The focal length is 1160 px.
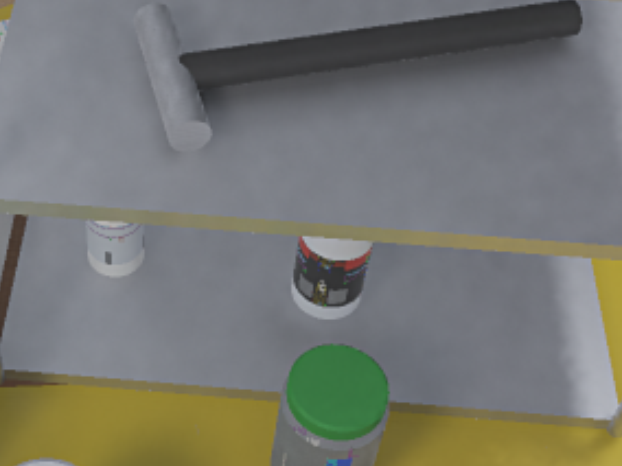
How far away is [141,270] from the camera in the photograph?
880mm

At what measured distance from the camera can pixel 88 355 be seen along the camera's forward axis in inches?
32.59

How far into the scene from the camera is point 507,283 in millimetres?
910

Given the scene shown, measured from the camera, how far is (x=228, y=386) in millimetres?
826

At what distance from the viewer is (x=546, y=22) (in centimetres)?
78.1

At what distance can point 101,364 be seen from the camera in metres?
0.825

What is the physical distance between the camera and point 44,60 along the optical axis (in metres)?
0.743
